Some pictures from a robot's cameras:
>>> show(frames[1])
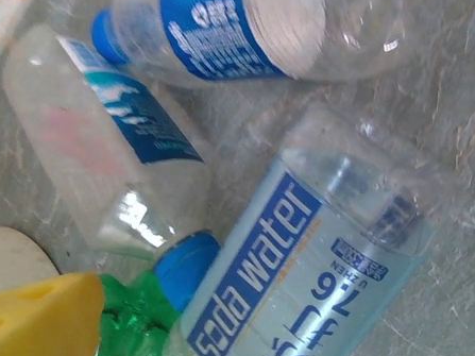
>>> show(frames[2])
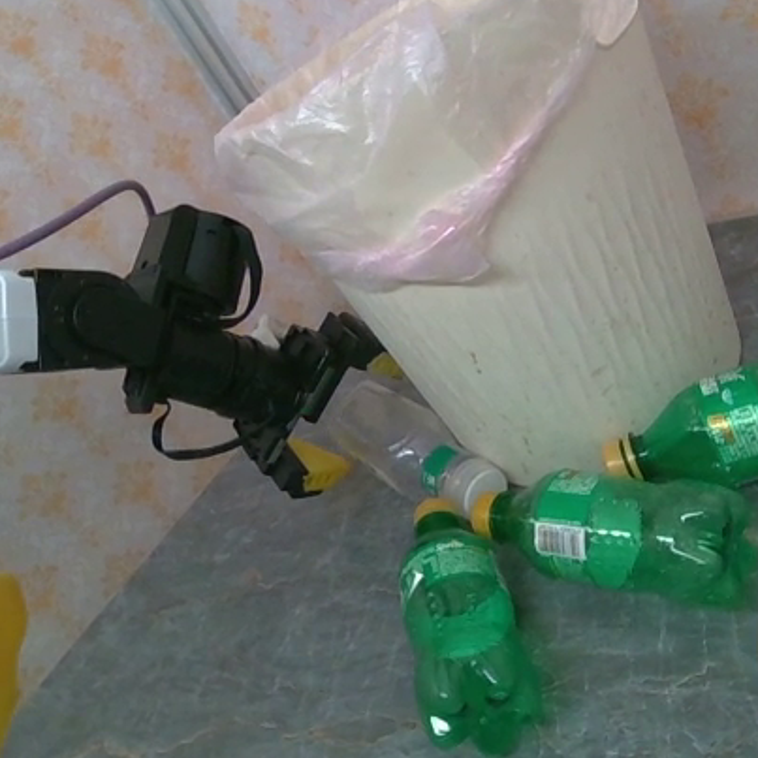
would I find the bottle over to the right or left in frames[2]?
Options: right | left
right
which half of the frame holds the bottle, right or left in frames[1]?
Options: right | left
right
